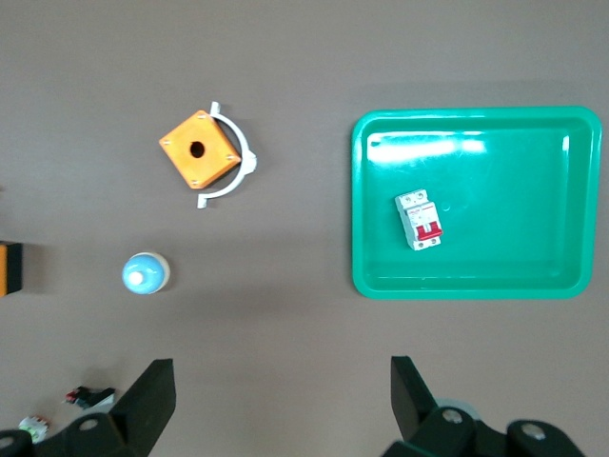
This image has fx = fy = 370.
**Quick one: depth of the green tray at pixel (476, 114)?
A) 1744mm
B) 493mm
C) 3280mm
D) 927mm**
B)

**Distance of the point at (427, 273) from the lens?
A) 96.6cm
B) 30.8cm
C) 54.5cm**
C)

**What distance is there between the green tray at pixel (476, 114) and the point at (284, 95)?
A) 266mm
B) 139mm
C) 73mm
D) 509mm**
A)

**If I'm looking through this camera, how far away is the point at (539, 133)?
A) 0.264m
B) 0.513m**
B)

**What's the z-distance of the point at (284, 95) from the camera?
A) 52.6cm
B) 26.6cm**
A)

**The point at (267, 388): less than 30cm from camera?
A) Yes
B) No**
B)

